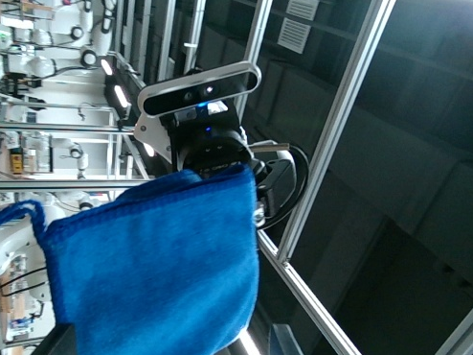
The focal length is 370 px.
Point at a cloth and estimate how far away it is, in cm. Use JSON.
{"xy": [153, 270], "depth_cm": 21.1}
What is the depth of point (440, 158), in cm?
224.4
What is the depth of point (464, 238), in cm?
213.7
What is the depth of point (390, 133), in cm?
257.5
